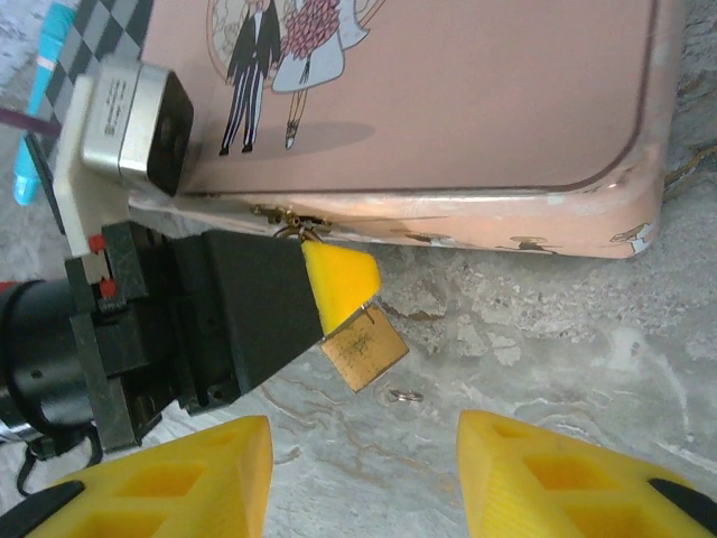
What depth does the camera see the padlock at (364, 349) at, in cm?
About 17.8 cm.
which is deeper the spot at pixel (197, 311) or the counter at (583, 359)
Farther: the counter at (583, 359)
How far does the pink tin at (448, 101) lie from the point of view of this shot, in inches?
About 4.9 in.
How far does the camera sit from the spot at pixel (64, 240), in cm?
Roughly 49.0 cm from the viewpoint.
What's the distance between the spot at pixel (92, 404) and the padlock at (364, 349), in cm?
approx 9.6 cm
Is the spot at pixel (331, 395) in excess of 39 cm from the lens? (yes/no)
no
